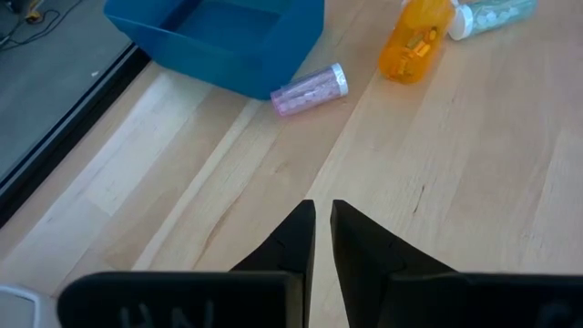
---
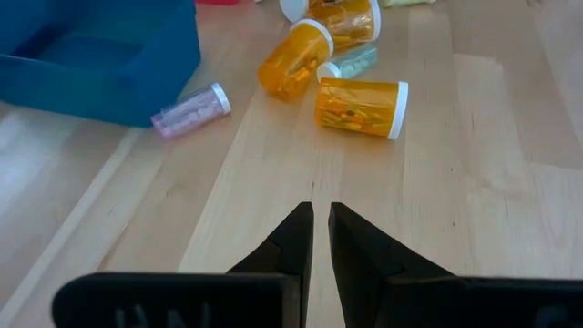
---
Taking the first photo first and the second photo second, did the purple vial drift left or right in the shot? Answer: left
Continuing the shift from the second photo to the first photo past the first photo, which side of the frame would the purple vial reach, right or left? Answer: right
